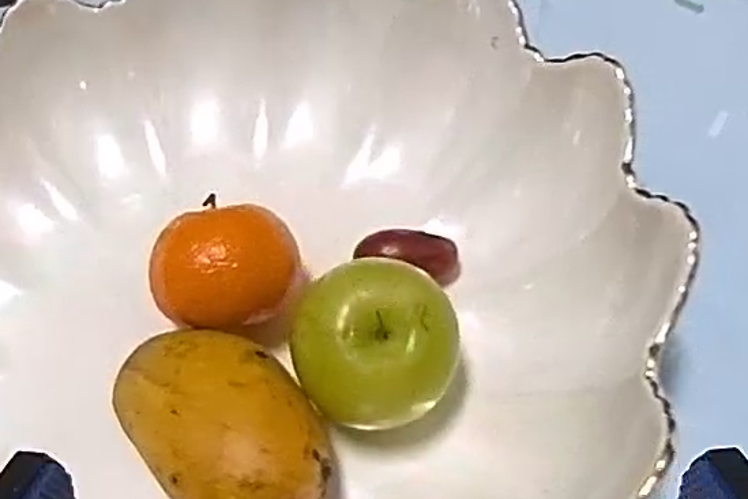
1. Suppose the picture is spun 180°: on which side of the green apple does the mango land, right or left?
right
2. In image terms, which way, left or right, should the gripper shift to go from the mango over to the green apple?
right
